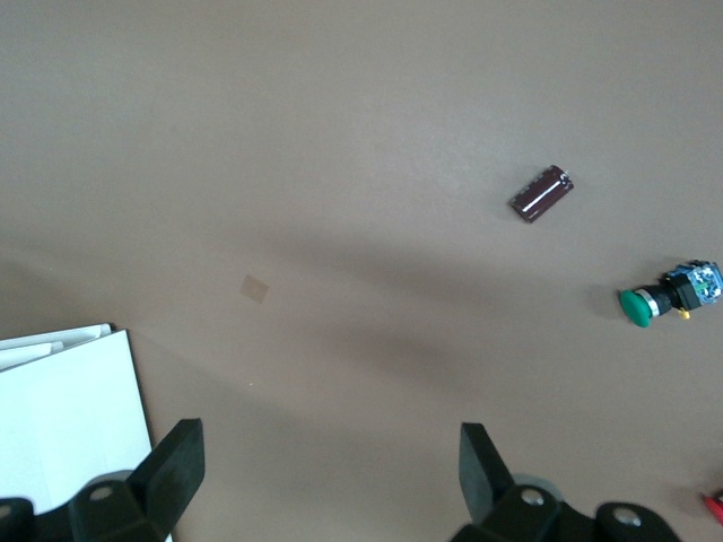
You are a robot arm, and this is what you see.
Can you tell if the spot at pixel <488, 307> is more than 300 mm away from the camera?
Yes.

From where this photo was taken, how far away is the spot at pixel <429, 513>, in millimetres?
The spot at pixel <429, 513> sits about 500 mm away.

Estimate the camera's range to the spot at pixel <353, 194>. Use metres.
Close to 0.460 m.

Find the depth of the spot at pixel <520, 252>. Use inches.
Around 17.3 in.

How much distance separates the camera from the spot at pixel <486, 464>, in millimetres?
I'd estimate 119 mm.

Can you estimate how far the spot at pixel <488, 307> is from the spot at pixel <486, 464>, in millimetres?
approx 347 mm

